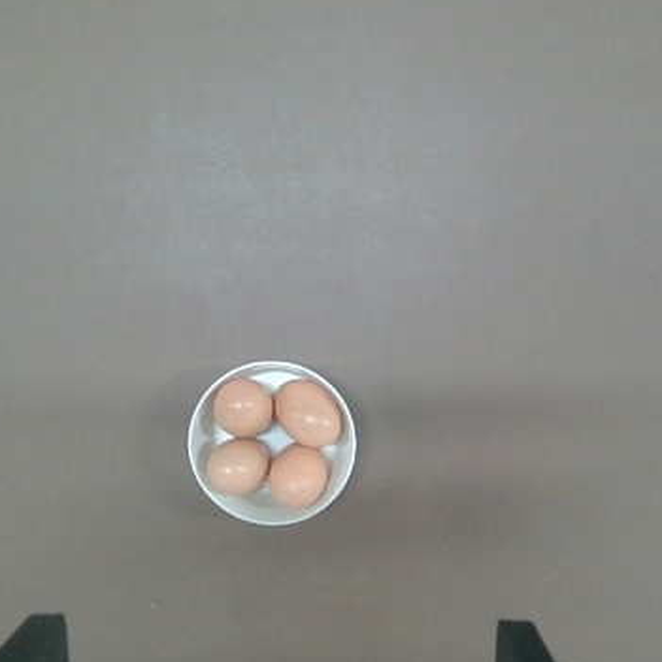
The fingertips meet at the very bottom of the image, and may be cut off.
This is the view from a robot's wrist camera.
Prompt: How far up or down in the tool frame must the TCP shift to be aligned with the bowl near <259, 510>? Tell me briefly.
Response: The gripper should go 82 mm down.

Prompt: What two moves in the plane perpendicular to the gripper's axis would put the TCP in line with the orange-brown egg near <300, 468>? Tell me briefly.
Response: Move 12 mm to the left and 50 mm down.

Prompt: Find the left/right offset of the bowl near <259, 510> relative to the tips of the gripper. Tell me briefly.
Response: About 42 mm to the left.

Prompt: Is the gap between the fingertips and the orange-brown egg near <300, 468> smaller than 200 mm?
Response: No.

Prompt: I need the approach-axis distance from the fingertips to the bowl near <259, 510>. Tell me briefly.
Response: It's 360 mm.

